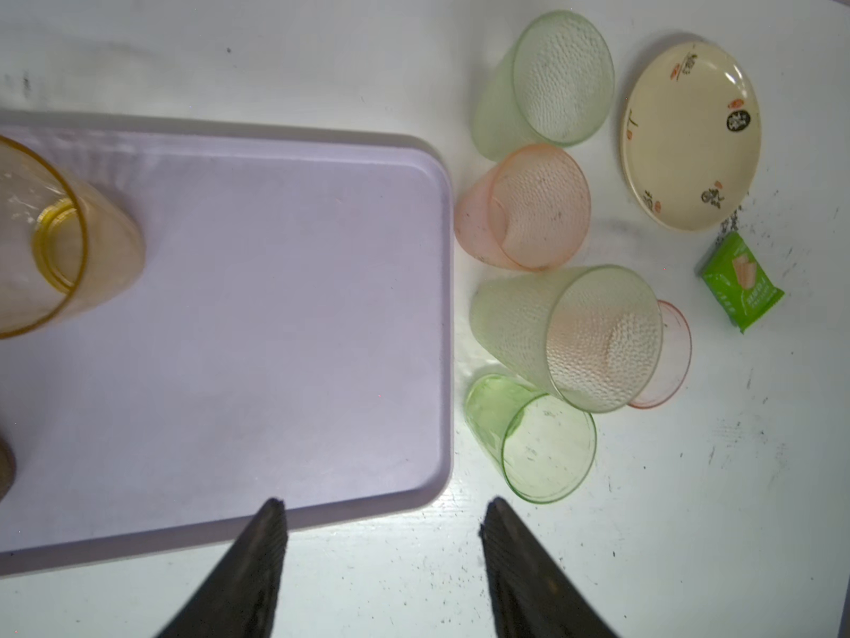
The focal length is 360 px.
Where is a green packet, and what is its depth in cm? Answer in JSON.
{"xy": [737, 280], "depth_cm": 34.1}
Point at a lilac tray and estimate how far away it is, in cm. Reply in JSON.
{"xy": [255, 379], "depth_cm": 26.9}
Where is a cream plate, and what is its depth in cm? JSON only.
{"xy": [691, 118], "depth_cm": 33.1}
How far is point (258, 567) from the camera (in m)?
0.074
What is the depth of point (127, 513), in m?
0.258
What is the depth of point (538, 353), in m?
0.198
